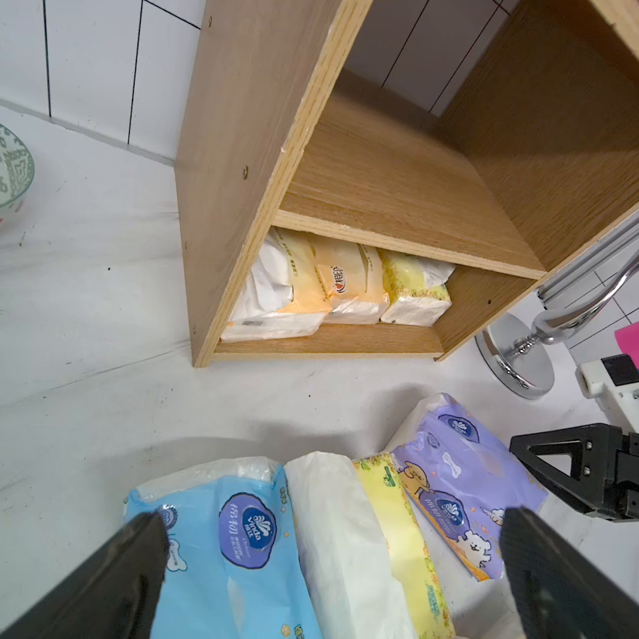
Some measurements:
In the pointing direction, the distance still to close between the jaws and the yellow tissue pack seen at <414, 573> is 0.08m.
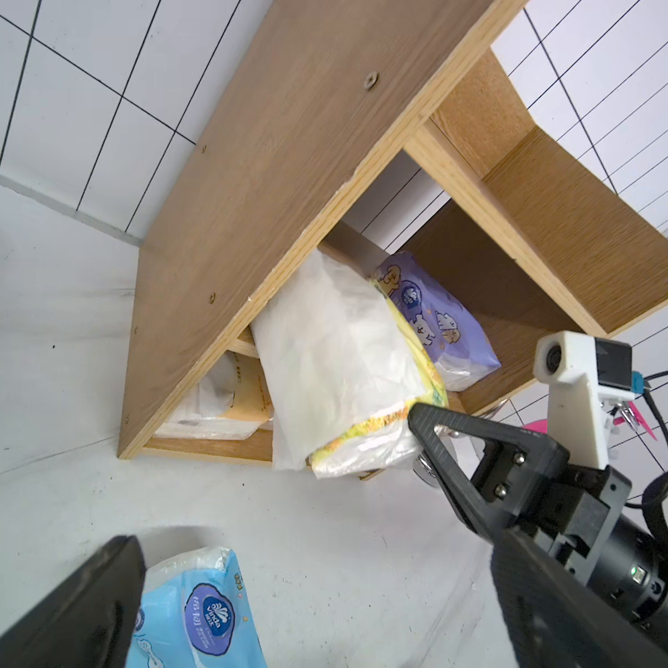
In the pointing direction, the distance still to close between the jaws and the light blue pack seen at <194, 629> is 0.08m.
